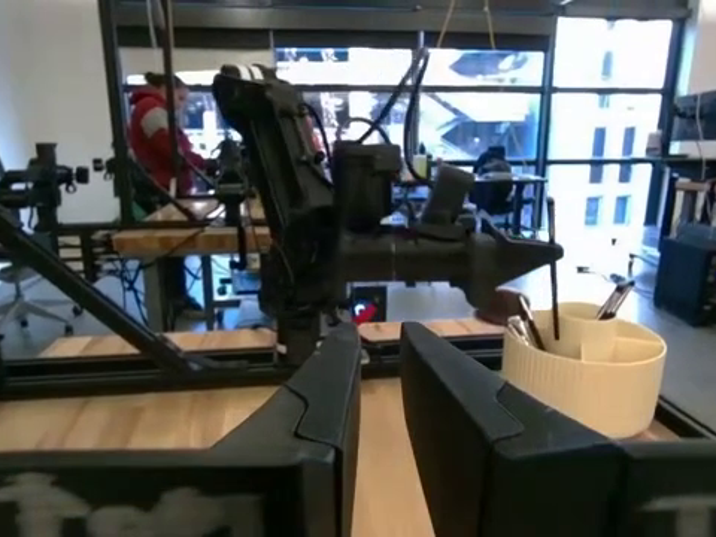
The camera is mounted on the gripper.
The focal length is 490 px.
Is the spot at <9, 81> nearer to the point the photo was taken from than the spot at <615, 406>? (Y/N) N
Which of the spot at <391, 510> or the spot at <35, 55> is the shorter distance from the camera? The spot at <391, 510>
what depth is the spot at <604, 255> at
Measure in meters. 4.08 meters
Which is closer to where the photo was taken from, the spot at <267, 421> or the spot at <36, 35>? The spot at <267, 421>
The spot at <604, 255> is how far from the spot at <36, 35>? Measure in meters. 4.52 meters
